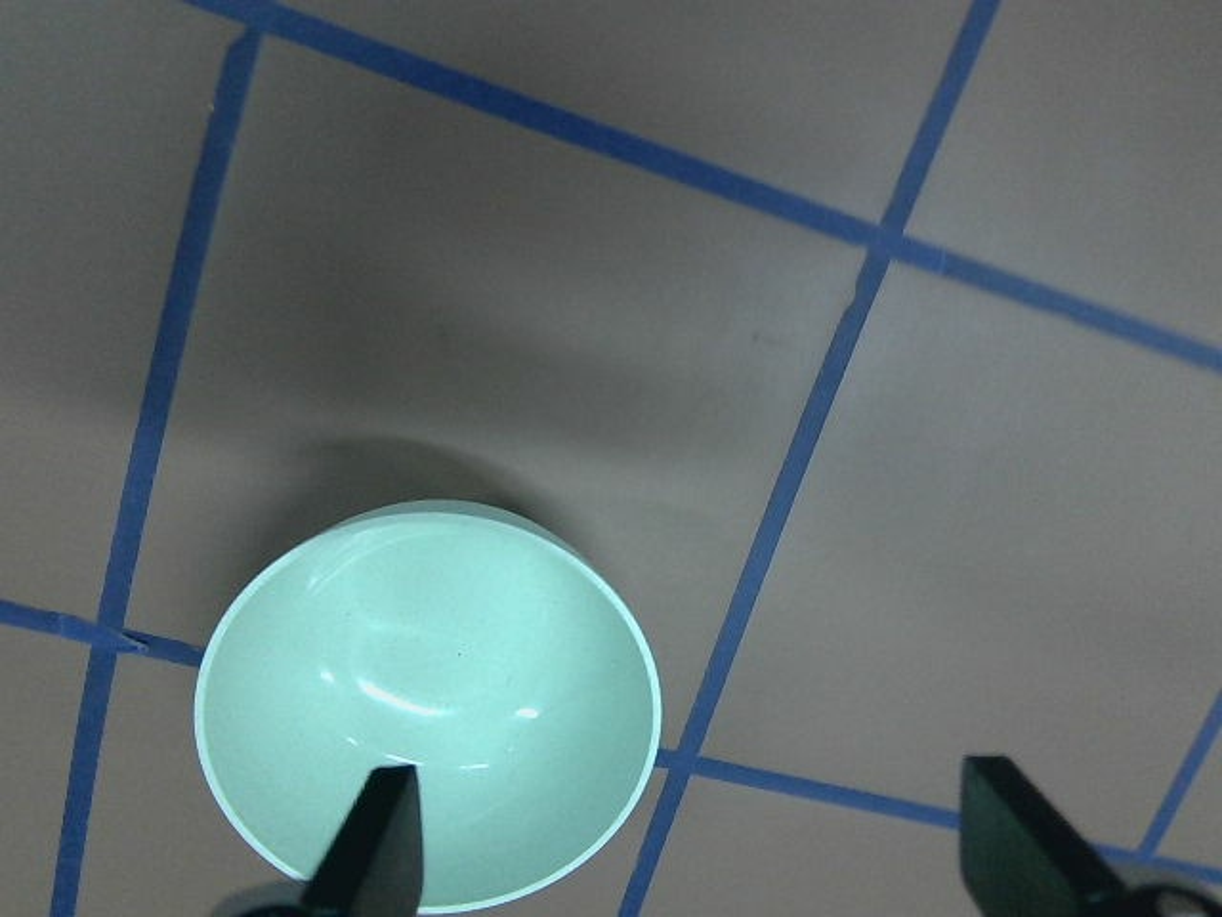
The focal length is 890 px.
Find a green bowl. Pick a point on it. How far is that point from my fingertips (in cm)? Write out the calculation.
Where the fingertips would meet: at (684, 779), depth ≈ 16.0 cm
Green bowl: at (440, 639), depth ≈ 33.7 cm
Ahead = object depth − fingertip depth = 33.7 − 16.0 = 17.7 cm
Right of the fingertips ≈ -7.9 cm
Down from the fingertips ≈ 1.0 cm
Total distance = √(ahead² + right² + down²) = √(17.7² + (-7.9)² + 1.0²) = 19.4 cm
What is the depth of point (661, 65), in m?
0.298
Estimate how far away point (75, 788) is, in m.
0.347
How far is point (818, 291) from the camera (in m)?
0.324
